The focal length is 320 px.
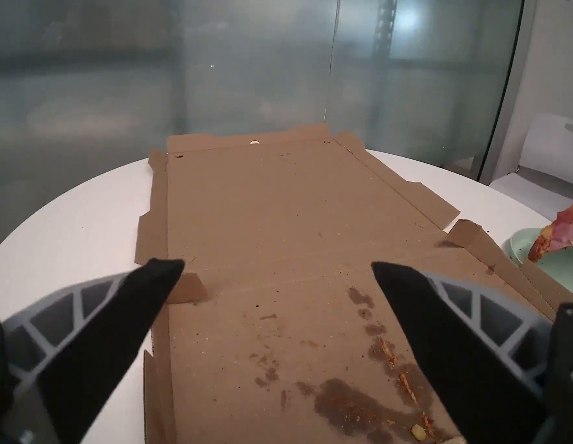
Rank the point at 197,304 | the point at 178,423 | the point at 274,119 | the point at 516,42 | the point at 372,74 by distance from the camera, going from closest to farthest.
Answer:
the point at 178,423
the point at 197,304
the point at 274,119
the point at 372,74
the point at 516,42

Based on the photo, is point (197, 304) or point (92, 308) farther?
point (197, 304)

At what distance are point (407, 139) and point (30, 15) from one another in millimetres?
1305

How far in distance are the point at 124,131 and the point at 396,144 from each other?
39.82 inches

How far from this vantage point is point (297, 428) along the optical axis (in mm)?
239

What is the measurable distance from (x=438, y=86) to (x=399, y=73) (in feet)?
0.885

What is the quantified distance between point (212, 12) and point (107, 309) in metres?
0.814

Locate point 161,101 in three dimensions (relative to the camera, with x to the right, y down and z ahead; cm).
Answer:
(-31.1, -29.5, 73.6)

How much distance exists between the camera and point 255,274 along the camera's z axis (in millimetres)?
383

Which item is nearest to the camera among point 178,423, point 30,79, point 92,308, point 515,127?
point 92,308

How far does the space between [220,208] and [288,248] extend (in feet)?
0.463

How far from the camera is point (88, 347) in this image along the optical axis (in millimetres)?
70

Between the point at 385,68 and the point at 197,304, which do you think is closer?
the point at 197,304

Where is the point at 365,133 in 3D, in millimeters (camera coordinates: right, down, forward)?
(294, -323, 1140)

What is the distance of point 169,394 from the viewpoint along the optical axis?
249mm

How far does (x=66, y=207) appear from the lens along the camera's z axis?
0.472 meters

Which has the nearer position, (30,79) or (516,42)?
(30,79)

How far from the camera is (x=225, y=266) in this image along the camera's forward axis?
15.39 inches

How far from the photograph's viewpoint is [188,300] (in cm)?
33.4

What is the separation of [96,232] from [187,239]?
0.431 feet

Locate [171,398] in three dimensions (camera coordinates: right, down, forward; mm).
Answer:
(-91, 142, 248)

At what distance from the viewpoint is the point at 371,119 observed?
1.121 meters

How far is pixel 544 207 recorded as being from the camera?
137.0 centimetres
